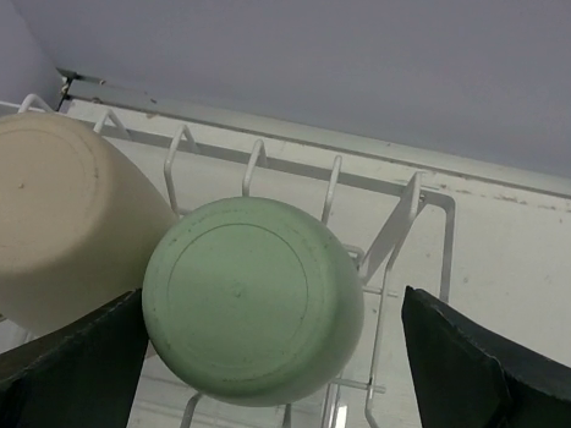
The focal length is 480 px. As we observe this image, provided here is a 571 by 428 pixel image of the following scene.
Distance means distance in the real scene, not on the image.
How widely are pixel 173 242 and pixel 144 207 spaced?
31mm

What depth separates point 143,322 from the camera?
0.456ft

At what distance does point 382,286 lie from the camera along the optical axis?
0.466 m

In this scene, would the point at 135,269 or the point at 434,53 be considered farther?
the point at 434,53

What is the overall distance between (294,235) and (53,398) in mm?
68

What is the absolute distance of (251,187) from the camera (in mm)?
511

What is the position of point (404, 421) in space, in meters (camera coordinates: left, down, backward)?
(-0.107, 0.187, -0.415)

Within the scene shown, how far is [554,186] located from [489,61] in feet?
0.619

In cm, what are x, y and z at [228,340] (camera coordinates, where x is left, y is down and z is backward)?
(1.5, 3.2, -12.1)

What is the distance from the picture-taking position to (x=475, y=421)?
0.093m

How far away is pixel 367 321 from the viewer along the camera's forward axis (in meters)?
0.453

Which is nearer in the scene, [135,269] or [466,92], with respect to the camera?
[135,269]

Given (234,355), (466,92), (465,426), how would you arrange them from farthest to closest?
(466,92)
(234,355)
(465,426)

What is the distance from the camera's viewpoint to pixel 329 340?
122 mm

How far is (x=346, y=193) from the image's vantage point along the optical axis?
50.9 centimetres

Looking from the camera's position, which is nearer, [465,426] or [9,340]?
[465,426]

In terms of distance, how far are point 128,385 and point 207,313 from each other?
0.103 feet

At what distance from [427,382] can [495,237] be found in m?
0.407

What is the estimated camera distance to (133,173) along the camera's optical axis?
0.517 feet

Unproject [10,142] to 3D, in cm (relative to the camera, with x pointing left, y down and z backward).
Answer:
(8.1, -2.1, -14.3)

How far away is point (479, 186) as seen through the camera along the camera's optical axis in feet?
1.692

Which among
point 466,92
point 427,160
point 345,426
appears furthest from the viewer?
point 427,160
